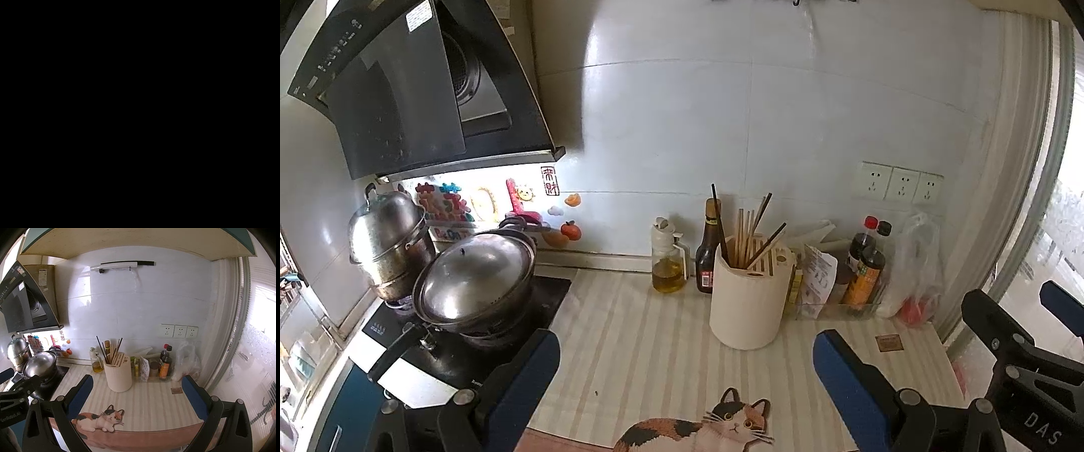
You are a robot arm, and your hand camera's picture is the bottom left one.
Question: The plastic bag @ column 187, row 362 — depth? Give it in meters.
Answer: 0.590 meters

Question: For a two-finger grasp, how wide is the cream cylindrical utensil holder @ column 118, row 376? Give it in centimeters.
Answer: 14.1 centimeters

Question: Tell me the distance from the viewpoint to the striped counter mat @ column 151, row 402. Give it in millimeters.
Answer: 532 millimeters

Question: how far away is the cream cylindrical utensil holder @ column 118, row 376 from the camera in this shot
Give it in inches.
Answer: 20.7 inches

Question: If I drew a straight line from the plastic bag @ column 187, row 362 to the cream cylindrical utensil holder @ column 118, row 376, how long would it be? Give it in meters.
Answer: 0.407 meters

